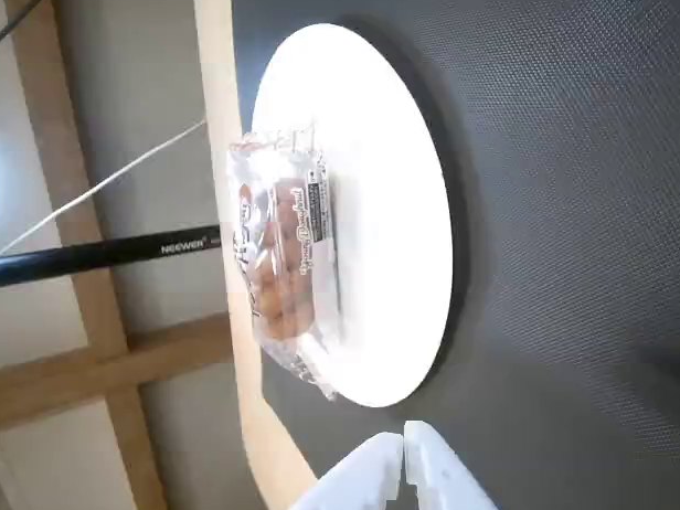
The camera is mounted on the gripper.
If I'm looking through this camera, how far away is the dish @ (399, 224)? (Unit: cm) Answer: Maybe 15.4 centimetres.
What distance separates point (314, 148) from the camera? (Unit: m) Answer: Roughly 0.180 metres.
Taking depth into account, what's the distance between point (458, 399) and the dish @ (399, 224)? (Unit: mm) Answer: approx 72 millimetres
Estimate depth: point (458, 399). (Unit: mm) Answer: 149 millimetres or so.
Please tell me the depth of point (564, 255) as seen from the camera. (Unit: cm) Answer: Its depth is about 11.3 centimetres.
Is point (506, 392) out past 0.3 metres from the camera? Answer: no
